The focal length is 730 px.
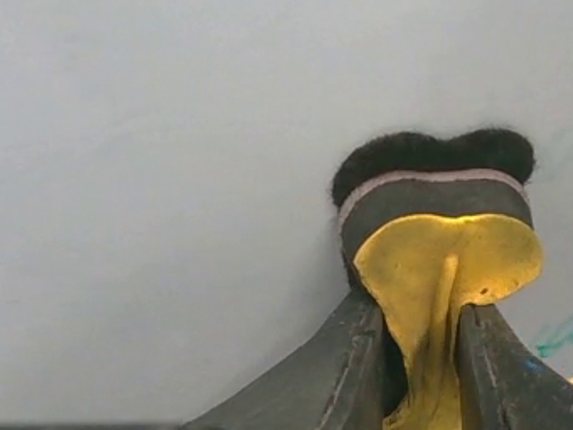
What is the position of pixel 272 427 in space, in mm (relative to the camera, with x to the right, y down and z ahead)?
(-1, 23, 79)

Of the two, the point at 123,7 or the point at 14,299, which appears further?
the point at 14,299

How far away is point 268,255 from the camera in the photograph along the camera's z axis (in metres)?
0.137

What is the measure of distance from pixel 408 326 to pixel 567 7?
59mm

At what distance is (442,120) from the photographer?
0.399 feet

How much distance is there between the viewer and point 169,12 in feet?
0.340

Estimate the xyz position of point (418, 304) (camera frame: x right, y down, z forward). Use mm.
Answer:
(23, 15, 124)

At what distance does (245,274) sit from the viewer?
0.139 m

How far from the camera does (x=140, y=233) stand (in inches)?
5.03

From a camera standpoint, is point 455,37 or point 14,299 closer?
point 455,37

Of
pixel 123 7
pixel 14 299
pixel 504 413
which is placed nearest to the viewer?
pixel 504 413

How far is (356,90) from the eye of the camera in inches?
4.54

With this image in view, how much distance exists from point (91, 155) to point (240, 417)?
0.051 m

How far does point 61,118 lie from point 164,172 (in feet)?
0.055

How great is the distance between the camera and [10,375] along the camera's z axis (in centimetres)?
14.4

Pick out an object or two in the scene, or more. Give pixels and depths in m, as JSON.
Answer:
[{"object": "eraser", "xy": [445, 243], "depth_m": 0.119}]

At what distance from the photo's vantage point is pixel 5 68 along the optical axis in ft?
0.347

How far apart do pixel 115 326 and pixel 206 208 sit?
0.032 metres
